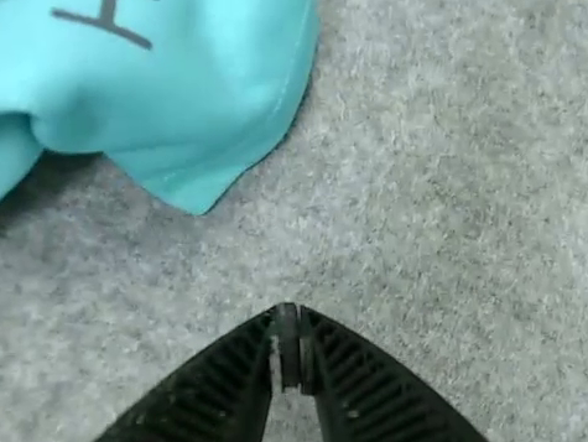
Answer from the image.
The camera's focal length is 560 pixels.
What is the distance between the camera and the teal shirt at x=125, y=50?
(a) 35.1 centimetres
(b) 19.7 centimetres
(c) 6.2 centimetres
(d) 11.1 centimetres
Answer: d
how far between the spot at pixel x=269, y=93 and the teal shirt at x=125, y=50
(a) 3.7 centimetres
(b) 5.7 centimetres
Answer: a
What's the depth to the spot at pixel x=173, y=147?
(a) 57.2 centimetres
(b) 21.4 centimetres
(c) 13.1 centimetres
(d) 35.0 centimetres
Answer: c
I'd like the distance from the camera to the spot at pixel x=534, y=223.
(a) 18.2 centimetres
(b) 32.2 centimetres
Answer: a
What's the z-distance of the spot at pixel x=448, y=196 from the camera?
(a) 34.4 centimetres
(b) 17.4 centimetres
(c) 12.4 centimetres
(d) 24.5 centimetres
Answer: b
